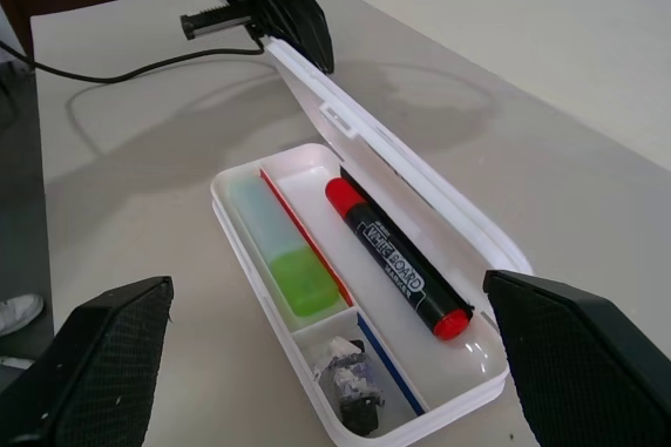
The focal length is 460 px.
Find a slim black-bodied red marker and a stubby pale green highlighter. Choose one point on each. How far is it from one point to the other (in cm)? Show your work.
Slim black-bodied red marker: pixel (434, 305), depth ≈ 22.2 cm
Stubby pale green highlighter: pixel (309, 290), depth ≈ 23.5 cm
Difference across the image ≈ 6.0 cm
Depth difference = 23.5 - 22.2 = 1.3 cm
Total distance = √(difference across the image² + depth difference²) = √(6.0² + 1.3²) = 6.1 cm
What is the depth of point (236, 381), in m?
0.221
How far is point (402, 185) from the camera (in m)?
0.216
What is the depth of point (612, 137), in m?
0.337
